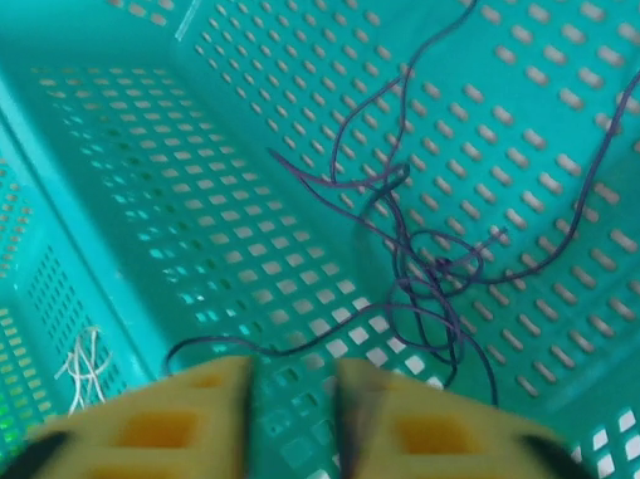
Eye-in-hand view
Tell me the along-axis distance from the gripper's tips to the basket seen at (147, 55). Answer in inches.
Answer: 9.0
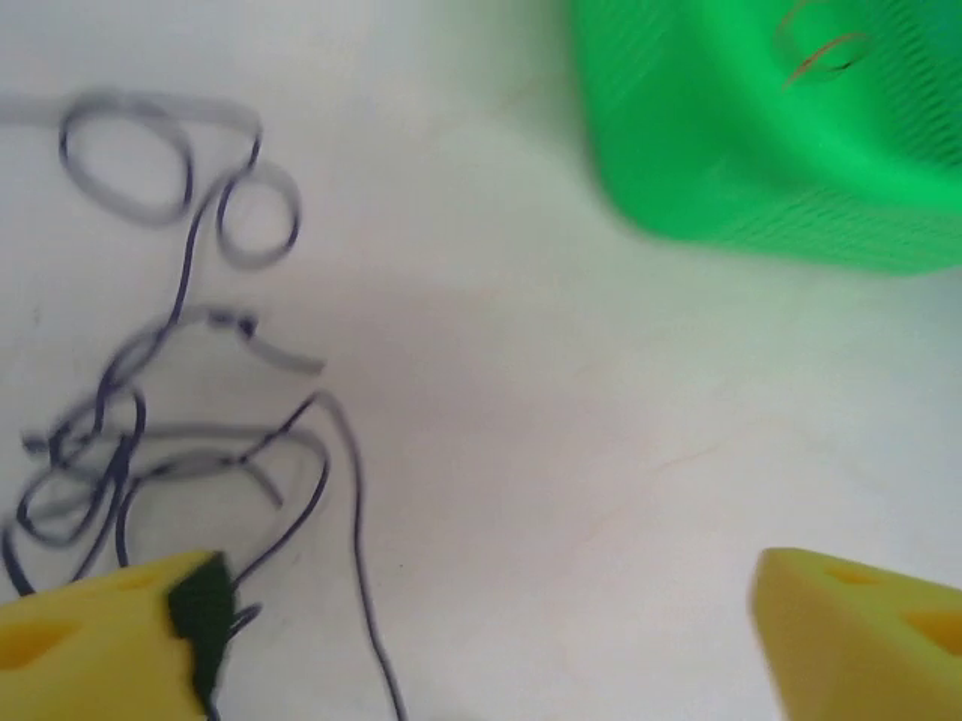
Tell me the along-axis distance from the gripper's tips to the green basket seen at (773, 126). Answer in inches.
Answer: 3.4
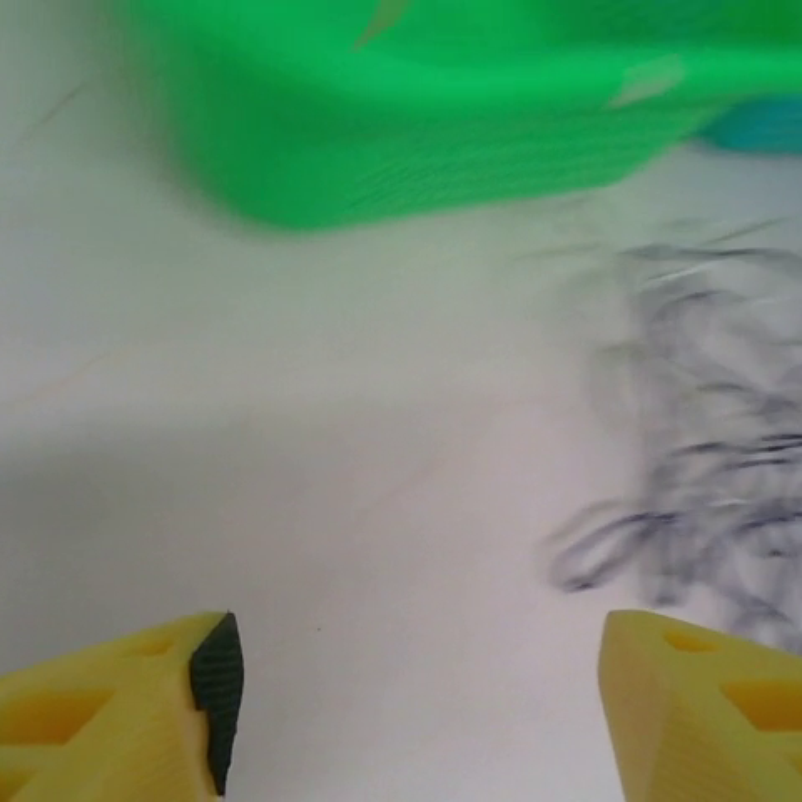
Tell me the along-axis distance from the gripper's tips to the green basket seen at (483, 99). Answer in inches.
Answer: 3.2
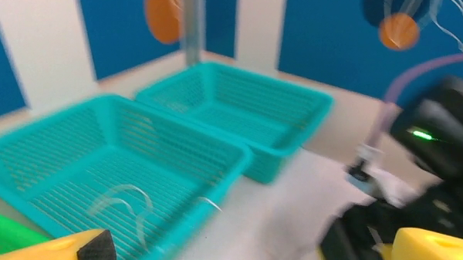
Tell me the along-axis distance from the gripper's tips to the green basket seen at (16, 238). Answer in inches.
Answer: 6.7
